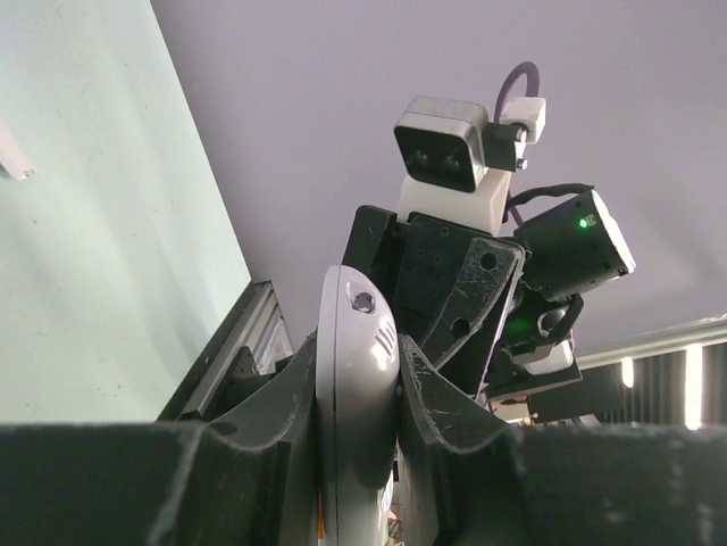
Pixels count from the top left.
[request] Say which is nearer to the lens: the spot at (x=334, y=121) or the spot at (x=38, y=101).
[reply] It's the spot at (x=38, y=101).
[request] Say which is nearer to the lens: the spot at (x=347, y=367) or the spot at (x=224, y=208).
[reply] It's the spot at (x=347, y=367).
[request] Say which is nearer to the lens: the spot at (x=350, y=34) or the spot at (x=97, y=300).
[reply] It's the spot at (x=97, y=300).
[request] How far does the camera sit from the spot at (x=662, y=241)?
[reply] Close to 78.9 cm.
